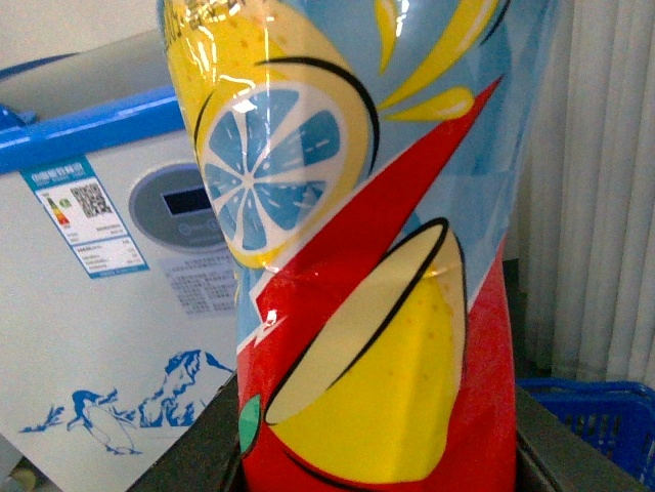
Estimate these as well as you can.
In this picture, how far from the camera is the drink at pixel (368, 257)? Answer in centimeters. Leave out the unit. 6.0
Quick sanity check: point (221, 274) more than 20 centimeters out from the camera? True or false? True
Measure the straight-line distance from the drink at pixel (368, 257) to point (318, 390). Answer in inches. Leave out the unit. 0.8
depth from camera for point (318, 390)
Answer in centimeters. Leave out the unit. 6.1
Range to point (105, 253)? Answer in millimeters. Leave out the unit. 356
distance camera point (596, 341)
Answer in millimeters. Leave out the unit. 666
